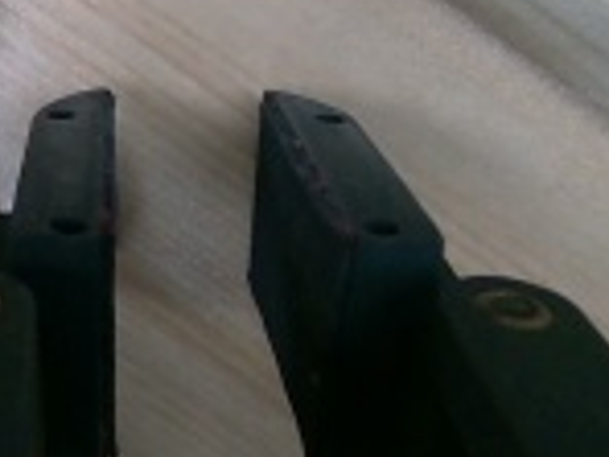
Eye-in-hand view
what depth is the spot at pixel (x=598, y=290) at
Tell me briefly.
Answer: About 4.8 inches.
Estimate the real-world distance between the spot at pixel (x=598, y=290) and the spot at pixel (x=76, y=195). Answer in a sentence.
Answer: I'd say 2.9 inches.
What's the distance from my viewpoint to the spot at pixel (x=220, y=413)? Answer in a sentence.
Answer: The depth is 4.7 inches.
The spot at pixel (x=310, y=405) from the spot at pixel (x=467, y=51), distance? Answer in a sentence.
Answer: I get 2.0 inches.
The spot at pixel (x=310, y=405) closer than 2 inches to the lens?
Answer: no
Depth check: is the spot at pixel (x=76, y=195) in front of the spot at pixel (x=487, y=207) from the camera's point of view?
Answer: yes
Distance, the spot at pixel (x=125, y=319) to the spot at pixel (x=487, y=207)? Tell me briefly.
Answer: Straight line: 1.8 inches.
